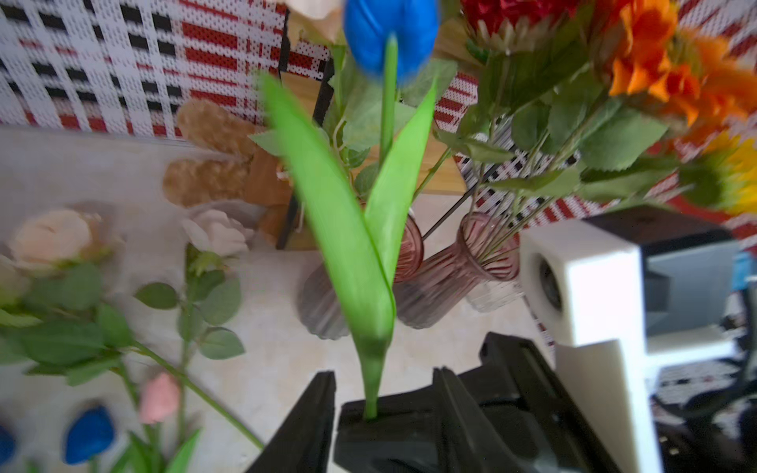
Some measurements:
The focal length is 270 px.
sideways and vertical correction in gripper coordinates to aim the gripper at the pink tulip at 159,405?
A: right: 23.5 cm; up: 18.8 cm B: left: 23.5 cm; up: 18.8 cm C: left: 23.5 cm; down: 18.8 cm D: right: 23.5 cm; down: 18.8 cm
C
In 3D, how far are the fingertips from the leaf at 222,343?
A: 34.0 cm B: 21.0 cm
A
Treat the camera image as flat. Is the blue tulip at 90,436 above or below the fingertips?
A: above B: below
B
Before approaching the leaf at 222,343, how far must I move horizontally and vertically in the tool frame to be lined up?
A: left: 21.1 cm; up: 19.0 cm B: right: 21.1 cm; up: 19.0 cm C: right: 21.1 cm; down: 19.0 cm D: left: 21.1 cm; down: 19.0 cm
D
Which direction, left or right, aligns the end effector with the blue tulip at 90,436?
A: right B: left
B
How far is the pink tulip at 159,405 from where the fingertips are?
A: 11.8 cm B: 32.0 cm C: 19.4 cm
B
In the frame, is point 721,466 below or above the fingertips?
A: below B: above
A
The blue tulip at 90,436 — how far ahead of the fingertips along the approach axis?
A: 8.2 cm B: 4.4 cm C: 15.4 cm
A
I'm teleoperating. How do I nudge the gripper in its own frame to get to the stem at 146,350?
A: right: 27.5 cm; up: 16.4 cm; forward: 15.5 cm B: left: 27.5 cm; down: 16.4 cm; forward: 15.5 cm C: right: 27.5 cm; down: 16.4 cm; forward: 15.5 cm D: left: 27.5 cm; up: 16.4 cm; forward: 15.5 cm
B
